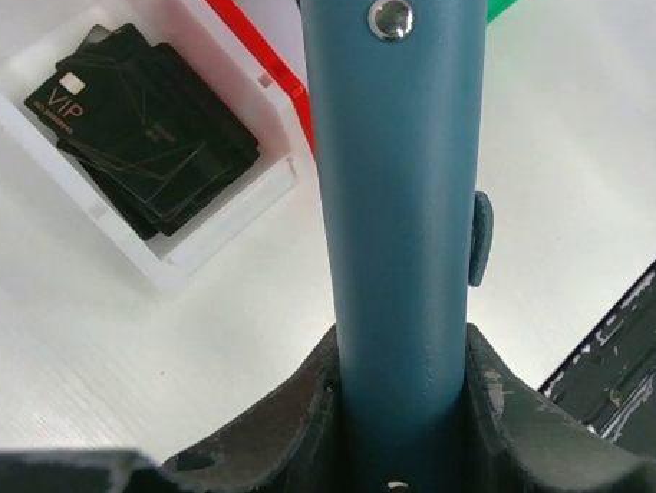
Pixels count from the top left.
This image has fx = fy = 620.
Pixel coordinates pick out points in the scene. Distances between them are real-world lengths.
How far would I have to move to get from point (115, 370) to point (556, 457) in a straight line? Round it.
Just about 14 inches.

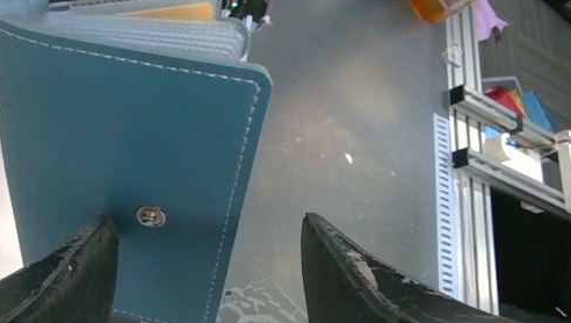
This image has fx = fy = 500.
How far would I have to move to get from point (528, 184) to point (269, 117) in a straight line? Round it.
Just about 20 inches.

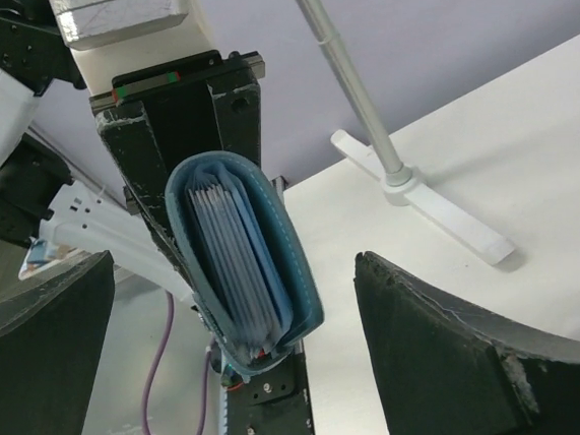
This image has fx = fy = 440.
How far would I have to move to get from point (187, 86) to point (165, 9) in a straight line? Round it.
Just about 2 inches.

